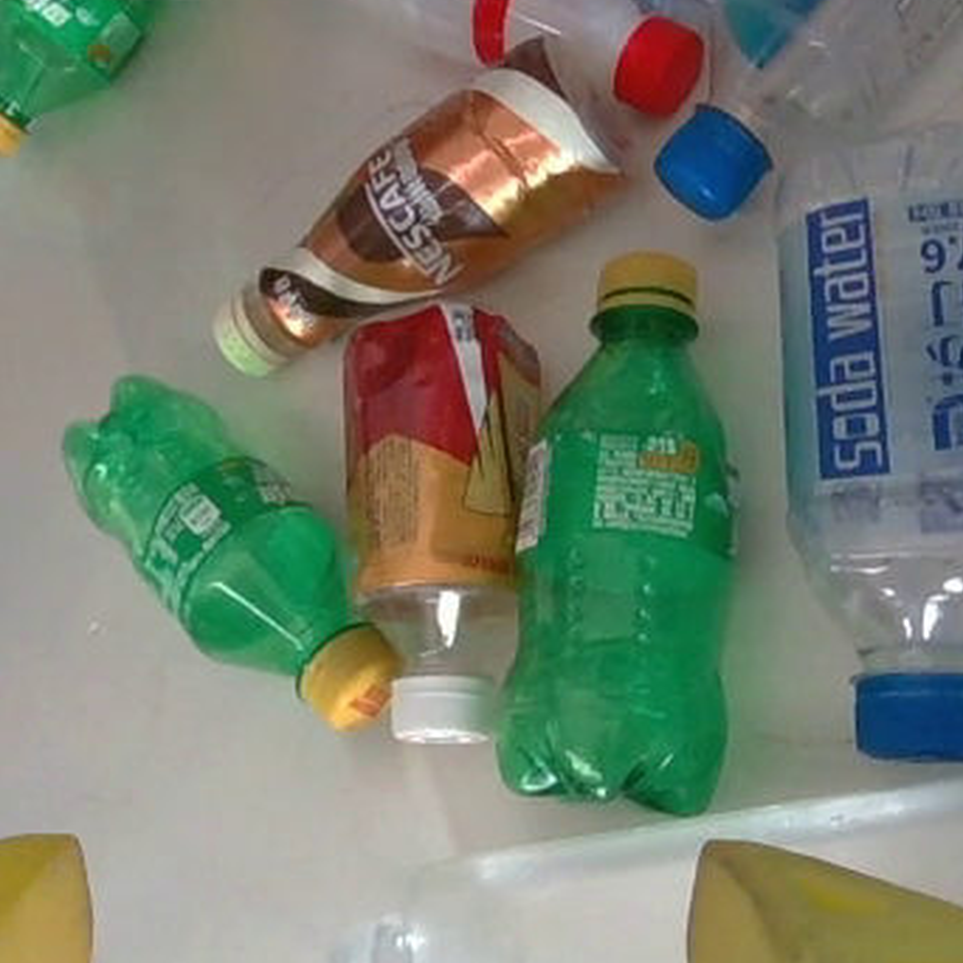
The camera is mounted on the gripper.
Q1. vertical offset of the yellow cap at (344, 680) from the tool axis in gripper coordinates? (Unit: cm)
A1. Down by 13.1 cm

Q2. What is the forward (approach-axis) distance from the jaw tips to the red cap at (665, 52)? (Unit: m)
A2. 0.327 m

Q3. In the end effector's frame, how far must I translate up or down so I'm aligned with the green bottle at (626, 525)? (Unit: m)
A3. Down by 0.065 m

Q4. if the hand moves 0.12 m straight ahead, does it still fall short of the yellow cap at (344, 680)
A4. Yes

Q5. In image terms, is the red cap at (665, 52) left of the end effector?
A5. No

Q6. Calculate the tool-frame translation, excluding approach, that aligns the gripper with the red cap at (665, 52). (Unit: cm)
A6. Right by 9.3 cm, then up by 3.9 cm

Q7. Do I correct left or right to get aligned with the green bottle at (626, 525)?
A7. Right

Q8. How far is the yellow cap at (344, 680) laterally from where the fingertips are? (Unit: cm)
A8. Left by 1.3 cm

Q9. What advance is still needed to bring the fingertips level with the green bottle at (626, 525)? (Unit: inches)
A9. 7.4 in

